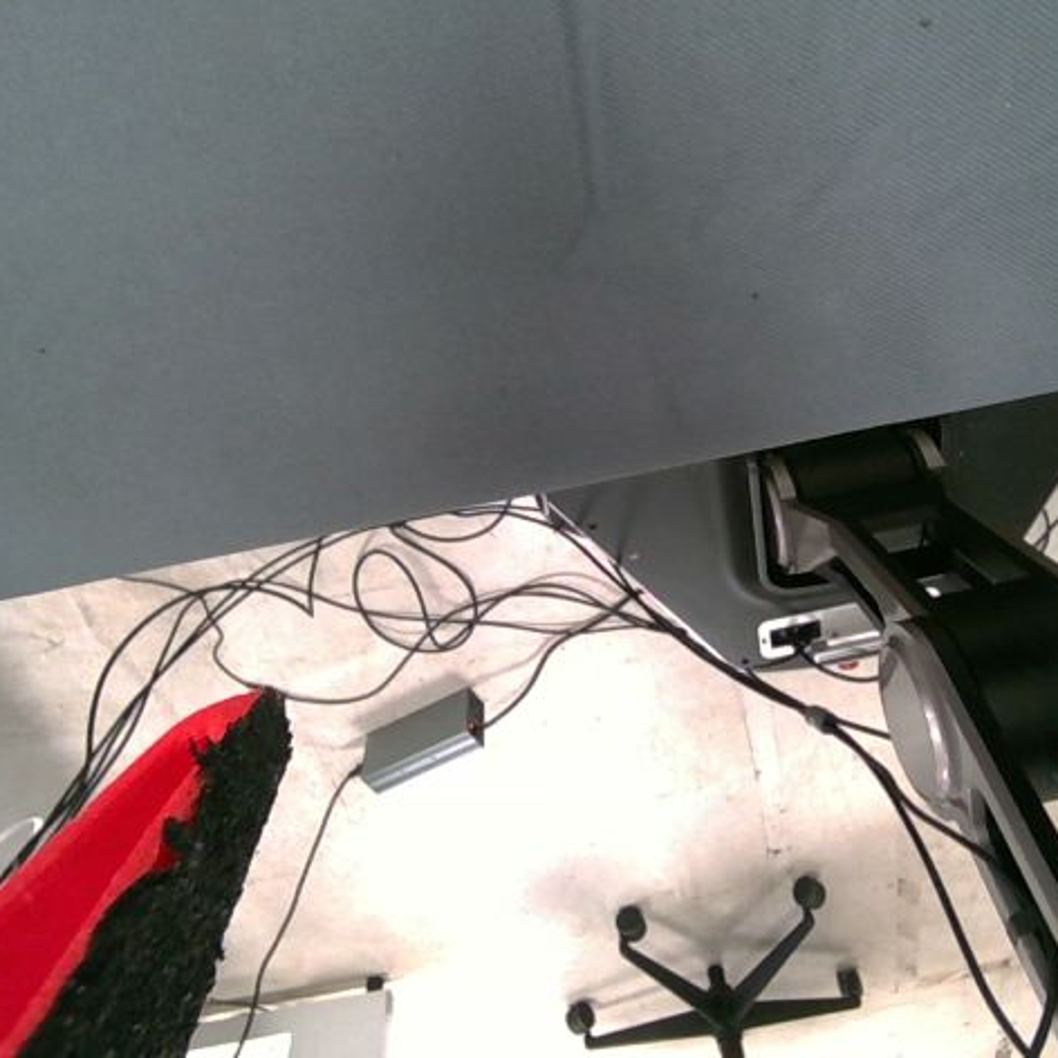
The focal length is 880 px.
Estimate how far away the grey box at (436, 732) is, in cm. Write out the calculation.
Physical span: about 22.3 cm
Edge pixels: (364, 764), (483, 713)
Apparent span = sqrt((483 - 364)^2 + (764 - 713)^2) = 129 px
Distance = focal length * physical span / apparent span = 880 * 22.3 / 129 = 152.1 cm
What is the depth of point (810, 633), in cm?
101.3
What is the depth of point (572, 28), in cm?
16.8
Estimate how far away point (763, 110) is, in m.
0.18
